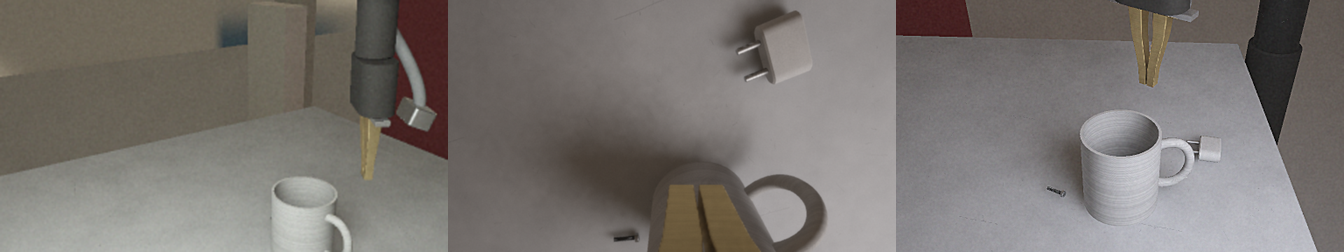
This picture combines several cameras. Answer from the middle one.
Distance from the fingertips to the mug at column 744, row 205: 8.1 cm.
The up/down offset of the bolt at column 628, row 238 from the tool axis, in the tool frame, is 11.6 cm down.
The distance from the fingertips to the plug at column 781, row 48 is 11.5 cm.
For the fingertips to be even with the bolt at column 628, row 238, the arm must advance 9.4 cm.
